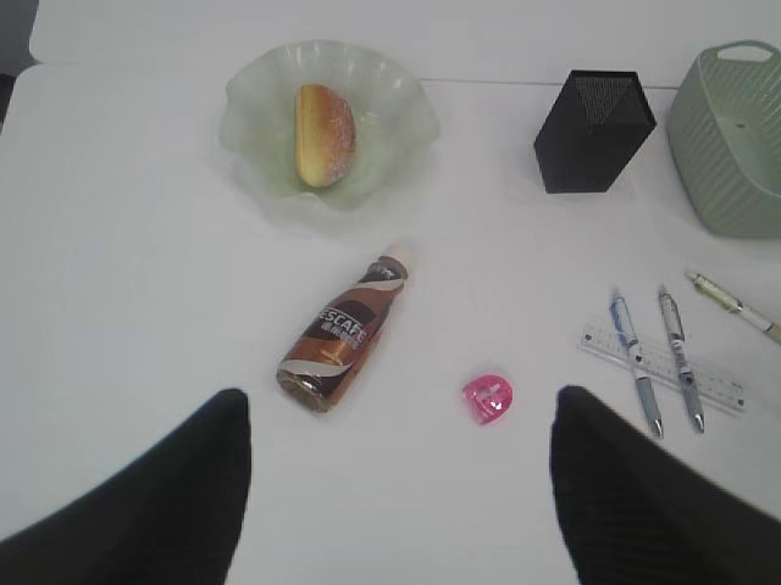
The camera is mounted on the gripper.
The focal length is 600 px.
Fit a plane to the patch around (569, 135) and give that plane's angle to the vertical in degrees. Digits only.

0

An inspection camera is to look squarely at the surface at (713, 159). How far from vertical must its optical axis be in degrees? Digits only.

85

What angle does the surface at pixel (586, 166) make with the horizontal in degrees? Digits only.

90

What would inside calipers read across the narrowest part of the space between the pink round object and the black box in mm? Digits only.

232

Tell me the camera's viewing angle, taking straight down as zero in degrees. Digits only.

28

